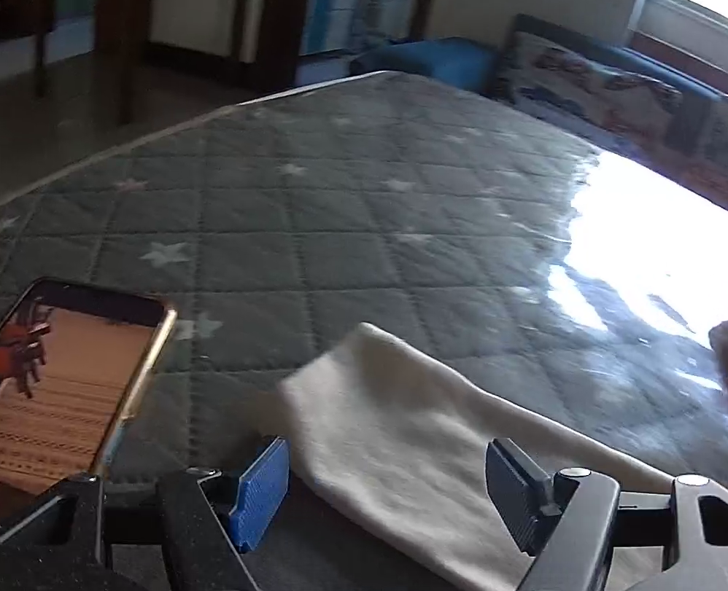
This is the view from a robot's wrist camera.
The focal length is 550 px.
**distance from camera to the point at (x=192, y=364)?
[a] 0.21m
[b] 0.13m
[c] 0.08m
[d] 0.05m**
[a]

**Which is further into the scene, the point at (x=195, y=17) or the point at (x=682, y=84)?
[a] the point at (x=195, y=17)
[b] the point at (x=682, y=84)**
[a]

**What is the distance between the camera and the point at (x=28, y=111)?
[a] 4.54m
[b] 2.09m**
[b]

